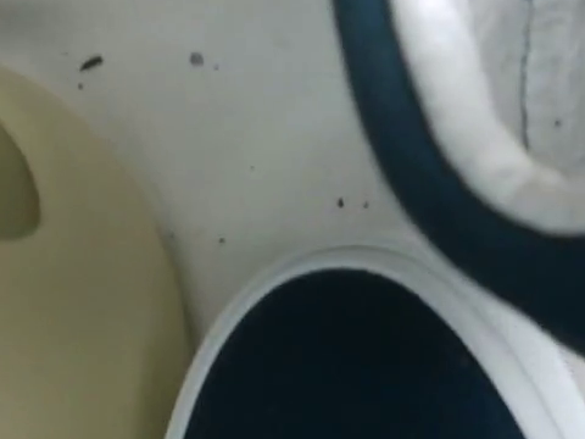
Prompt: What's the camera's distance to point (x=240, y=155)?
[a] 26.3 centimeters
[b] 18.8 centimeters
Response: a

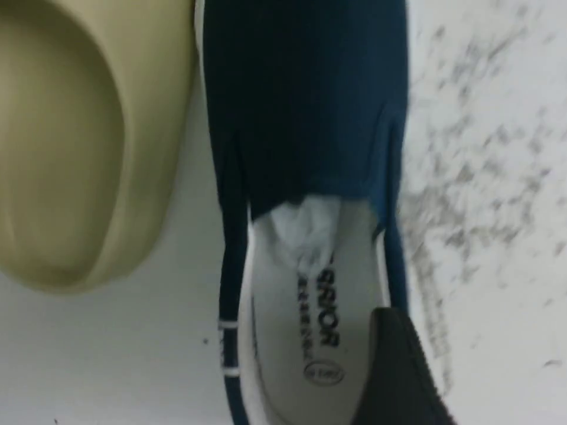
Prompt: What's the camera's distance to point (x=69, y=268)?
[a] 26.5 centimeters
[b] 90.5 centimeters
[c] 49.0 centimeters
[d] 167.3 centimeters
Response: a

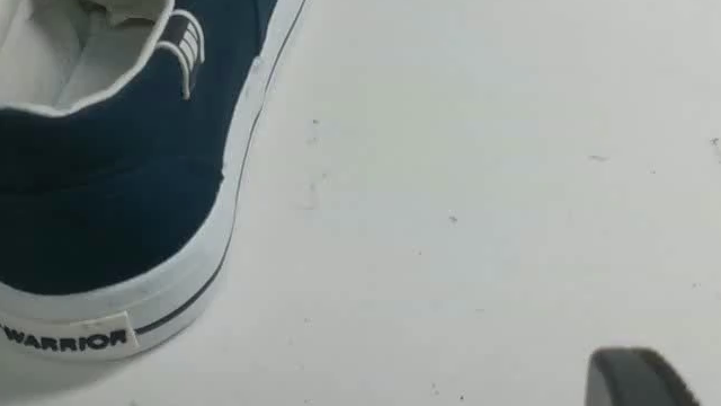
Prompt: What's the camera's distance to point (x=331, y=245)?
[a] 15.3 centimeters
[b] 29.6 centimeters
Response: b

